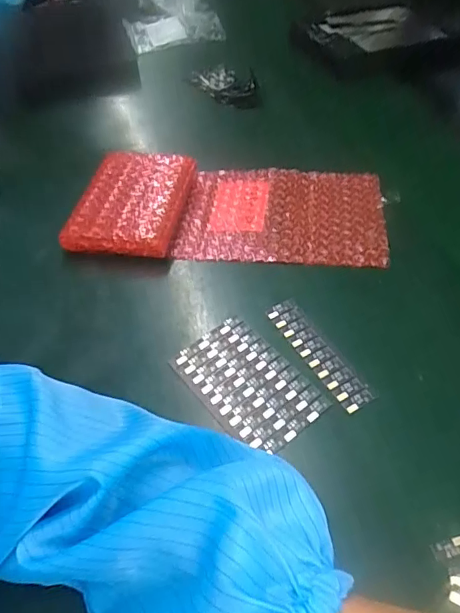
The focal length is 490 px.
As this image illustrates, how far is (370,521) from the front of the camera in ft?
0.921

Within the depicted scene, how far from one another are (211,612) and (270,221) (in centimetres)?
31.6

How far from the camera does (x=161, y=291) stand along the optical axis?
0.401 meters

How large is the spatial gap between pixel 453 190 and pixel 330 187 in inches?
5.50

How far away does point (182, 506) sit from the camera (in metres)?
0.206

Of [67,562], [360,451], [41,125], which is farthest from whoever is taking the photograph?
[41,125]

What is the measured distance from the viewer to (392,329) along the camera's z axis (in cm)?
36.1

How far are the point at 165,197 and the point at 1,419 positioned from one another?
0.245 meters

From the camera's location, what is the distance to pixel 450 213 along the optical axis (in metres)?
0.445

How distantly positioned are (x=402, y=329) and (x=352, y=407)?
0.075 metres

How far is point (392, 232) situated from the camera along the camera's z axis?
1.378ft

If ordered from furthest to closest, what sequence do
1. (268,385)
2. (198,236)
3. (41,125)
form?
(41,125) → (198,236) → (268,385)

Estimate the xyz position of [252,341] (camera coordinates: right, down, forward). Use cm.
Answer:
(1.7, 2.5, 36.2)

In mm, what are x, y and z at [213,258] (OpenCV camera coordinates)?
(-14, -41, 417)

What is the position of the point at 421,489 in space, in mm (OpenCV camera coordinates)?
(110, 105, 290)

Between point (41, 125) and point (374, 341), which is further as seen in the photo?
point (41, 125)

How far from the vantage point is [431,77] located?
2.198 feet

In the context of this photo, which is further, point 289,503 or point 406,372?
point 406,372

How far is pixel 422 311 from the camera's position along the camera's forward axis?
0.367 meters

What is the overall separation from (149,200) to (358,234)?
18.6cm

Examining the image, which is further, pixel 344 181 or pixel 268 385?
pixel 344 181

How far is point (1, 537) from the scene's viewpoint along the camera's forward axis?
229 mm

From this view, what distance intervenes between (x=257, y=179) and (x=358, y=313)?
18.0cm
